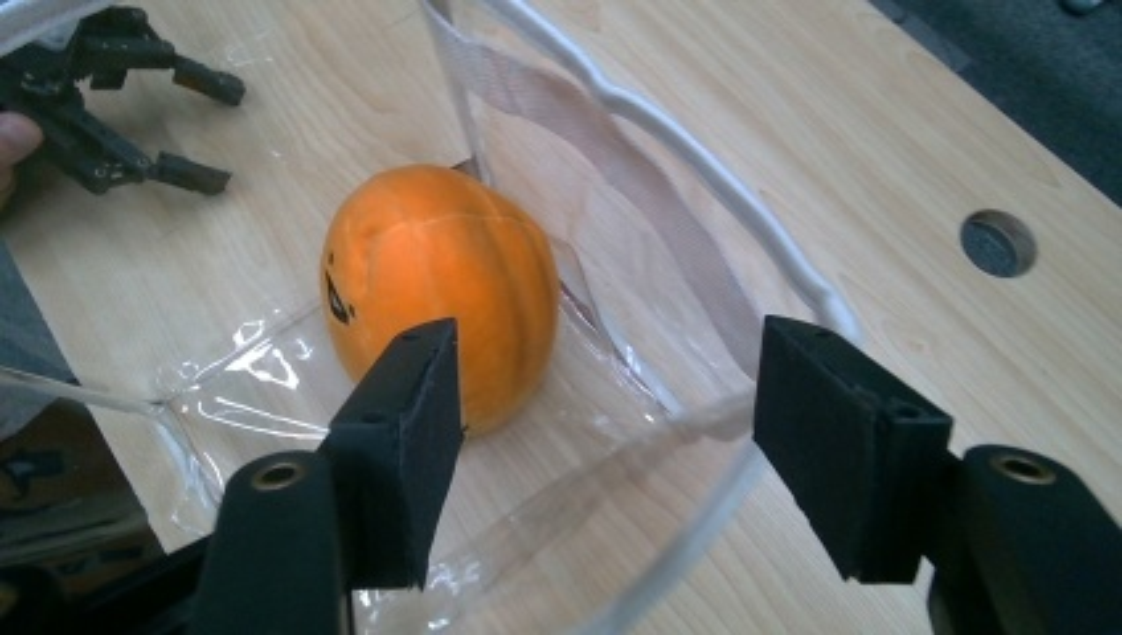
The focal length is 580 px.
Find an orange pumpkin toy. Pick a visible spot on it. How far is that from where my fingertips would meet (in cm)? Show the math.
Where the fingertips would meet: at (605, 350), depth ≈ 11.2 cm
Orange pumpkin toy: at (437, 289), depth ≈ 22.9 cm
Forward = object depth - fingertip depth = 22.9 - 11.2 = 11.7 cm
Right of the fingertips ≈ -5.7 cm
Down from the fingertips ≈ -1.7 cm
Total distance = √(forward² + right² + down²) = √(11.7² + (-5.7)² + (-1.7)²) = 13.1 cm
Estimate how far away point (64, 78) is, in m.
0.320
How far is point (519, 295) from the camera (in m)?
0.253
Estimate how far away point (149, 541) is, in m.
0.323
